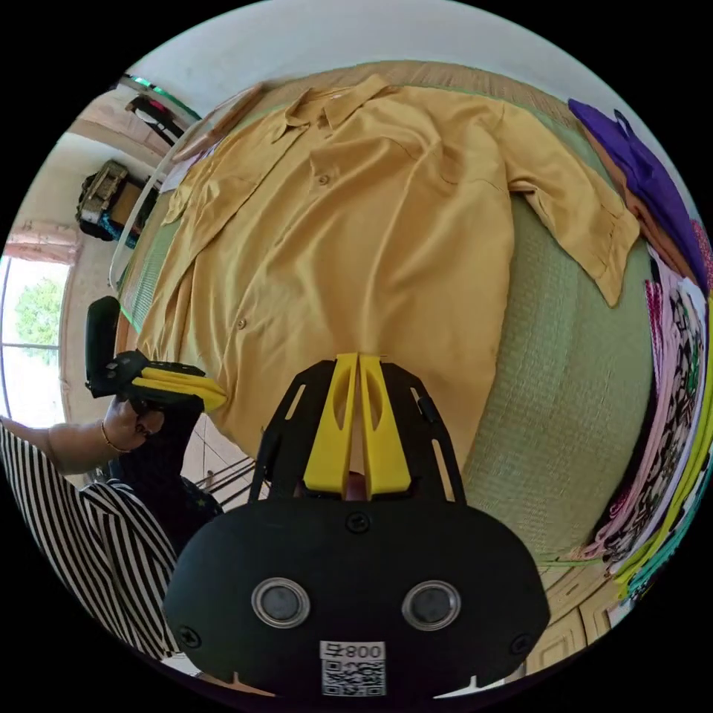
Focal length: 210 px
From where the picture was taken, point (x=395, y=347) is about 16.3 cm away.
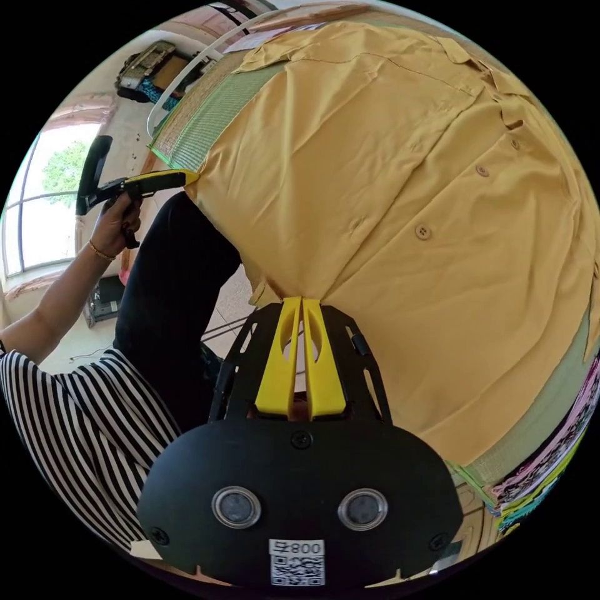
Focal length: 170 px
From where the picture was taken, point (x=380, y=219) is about 13.5 cm away.
